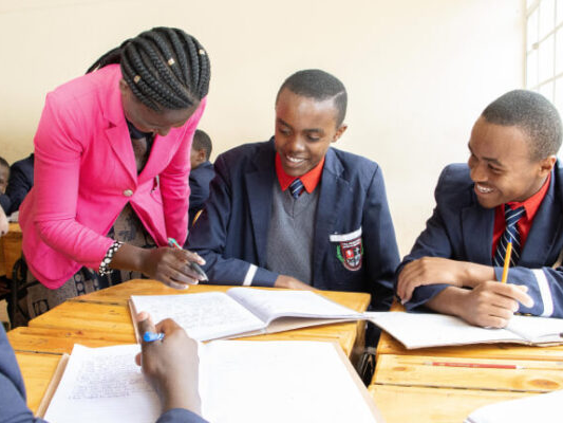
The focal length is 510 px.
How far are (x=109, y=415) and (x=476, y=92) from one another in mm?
3033

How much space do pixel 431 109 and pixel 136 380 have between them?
9.45ft

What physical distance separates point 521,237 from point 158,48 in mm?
1059

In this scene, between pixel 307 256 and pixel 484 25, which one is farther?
pixel 484 25

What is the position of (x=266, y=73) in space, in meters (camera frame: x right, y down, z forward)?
(-0.10, -0.95, 3.50)

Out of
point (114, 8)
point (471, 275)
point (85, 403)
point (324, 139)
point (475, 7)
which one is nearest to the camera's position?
point (85, 403)

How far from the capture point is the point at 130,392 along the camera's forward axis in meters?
0.75

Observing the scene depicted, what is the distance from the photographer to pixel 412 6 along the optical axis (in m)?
3.19

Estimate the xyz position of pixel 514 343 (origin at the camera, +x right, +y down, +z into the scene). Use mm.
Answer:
(447, 252, 972)

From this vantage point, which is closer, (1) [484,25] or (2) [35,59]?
(1) [484,25]

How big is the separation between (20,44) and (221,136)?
5.68 ft

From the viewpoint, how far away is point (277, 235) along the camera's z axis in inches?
67.0

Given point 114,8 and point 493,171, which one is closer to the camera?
point 493,171

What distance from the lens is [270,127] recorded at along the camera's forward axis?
11.6ft

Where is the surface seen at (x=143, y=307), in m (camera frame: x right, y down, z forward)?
(-0.32, 0.22, 1.16)

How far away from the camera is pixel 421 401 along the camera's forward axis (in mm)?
747

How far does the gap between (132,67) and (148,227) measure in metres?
0.57

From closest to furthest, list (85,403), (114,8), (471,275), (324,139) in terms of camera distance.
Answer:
(85,403), (471,275), (324,139), (114,8)

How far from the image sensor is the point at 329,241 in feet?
5.39

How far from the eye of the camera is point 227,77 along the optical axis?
356 centimetres

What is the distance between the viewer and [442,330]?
40.0 inches

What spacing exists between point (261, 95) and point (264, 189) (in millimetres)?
1993

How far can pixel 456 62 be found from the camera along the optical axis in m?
3.16
